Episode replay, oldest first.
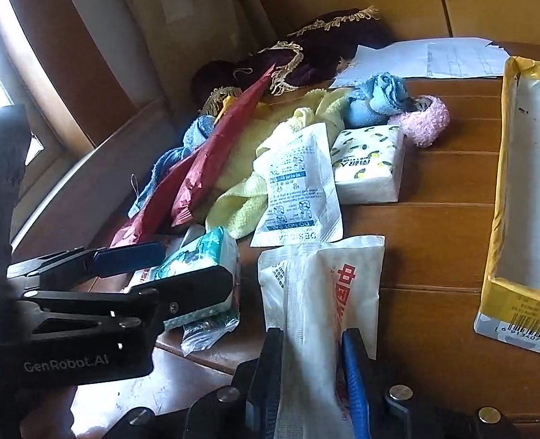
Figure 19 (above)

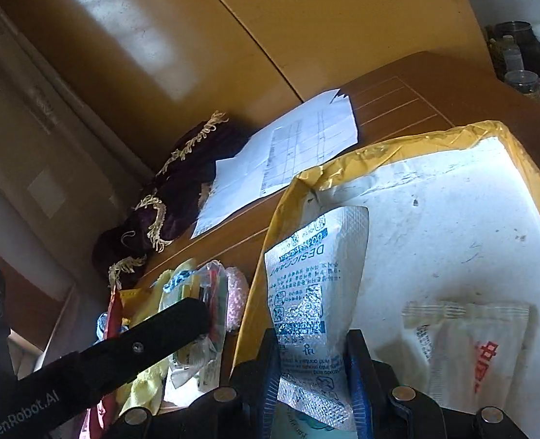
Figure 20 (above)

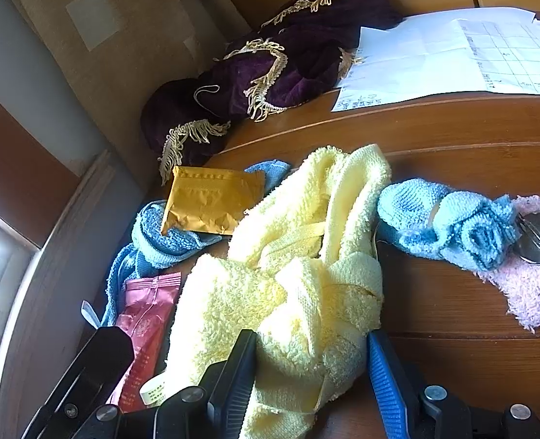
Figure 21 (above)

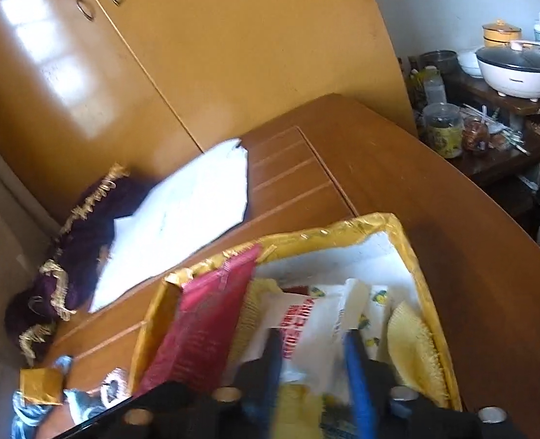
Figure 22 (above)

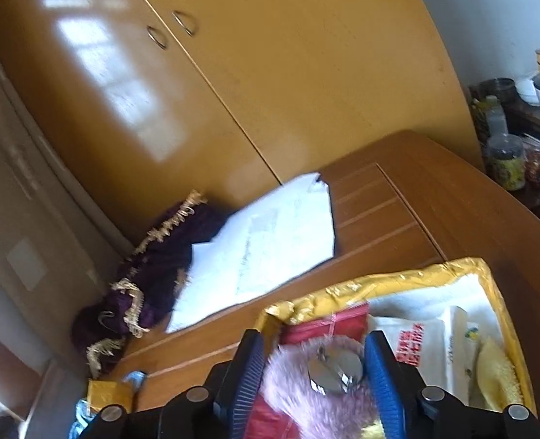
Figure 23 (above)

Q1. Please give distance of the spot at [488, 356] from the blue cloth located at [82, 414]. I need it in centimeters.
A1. 49.0 centimeters

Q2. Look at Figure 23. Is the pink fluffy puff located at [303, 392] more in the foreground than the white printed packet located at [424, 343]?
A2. yes

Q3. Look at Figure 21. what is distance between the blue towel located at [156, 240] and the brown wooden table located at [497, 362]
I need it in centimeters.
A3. 23.4 centimeters

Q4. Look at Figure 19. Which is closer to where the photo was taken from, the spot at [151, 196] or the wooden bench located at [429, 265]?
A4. the wooden bench located at [429, 265]

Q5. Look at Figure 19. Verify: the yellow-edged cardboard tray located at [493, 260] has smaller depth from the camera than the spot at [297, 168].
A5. yes

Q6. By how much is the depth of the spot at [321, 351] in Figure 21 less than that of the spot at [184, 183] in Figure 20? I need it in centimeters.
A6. 44.9 centimeters

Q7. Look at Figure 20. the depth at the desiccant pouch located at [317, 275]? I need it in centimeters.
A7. 10.5 centimeters

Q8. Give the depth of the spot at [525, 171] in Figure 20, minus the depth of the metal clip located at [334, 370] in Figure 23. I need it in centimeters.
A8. 3.6 centimeters

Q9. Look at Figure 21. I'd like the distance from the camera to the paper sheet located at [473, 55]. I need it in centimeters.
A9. 22.0 centimeters

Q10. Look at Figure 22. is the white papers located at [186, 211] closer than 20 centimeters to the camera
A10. no

